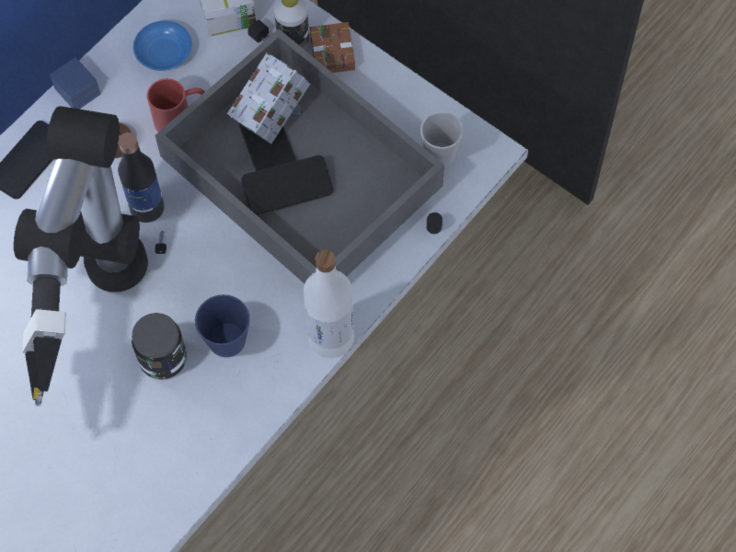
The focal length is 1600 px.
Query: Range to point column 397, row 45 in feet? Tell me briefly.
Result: 11.5ft from the camera.
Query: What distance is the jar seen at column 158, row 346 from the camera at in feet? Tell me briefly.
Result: Close to 8.3ft.
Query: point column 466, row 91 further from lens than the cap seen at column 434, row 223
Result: yes
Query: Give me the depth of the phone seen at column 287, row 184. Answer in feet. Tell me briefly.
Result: Somewhere near 9.0ft.
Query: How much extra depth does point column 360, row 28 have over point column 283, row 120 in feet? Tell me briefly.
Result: Around 2.5ft deeper.
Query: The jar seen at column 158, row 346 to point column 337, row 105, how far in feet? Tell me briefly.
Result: Just about 1.9ft.
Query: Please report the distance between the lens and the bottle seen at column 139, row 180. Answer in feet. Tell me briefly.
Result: Somewhere near 8.6ft.
